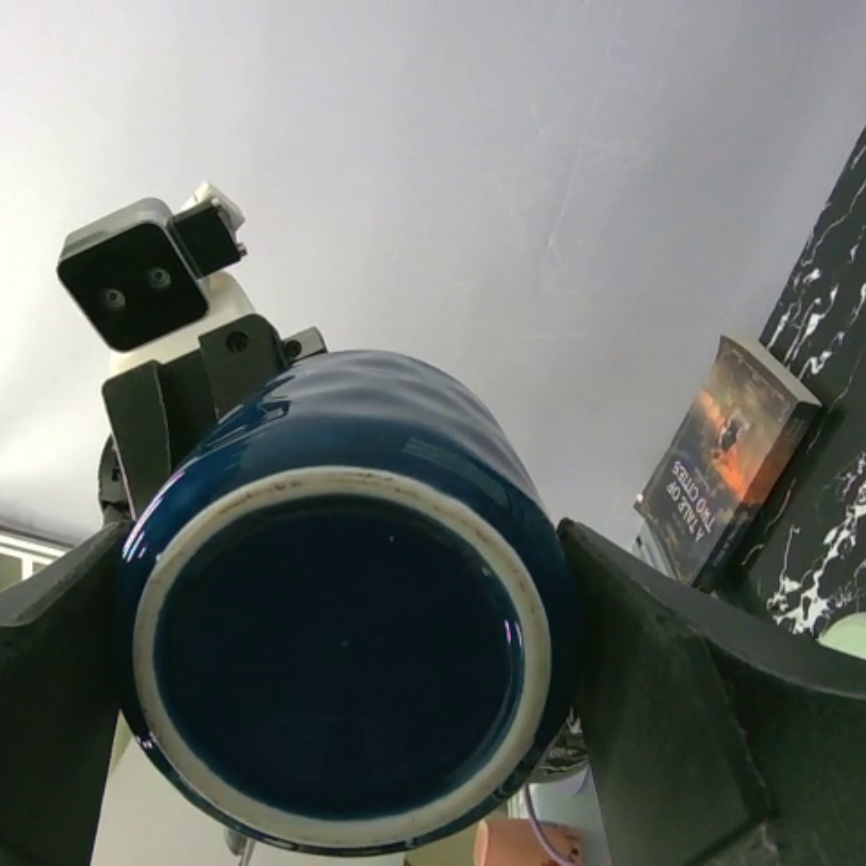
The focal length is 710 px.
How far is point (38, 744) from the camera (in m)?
0.092
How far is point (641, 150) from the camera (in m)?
0.641
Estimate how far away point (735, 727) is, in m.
0.074
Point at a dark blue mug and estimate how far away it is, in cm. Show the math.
Location: (347, 596)
Edges: (128, 722), (543, 514)
Apparent span = √((543 − 128)² + (722 − 514)²) = 464 px
Real span ≈ 7.7 cm
Depth = focal length × real span / apparent span = 710 × 7.7 / 464 = 11.8 cm
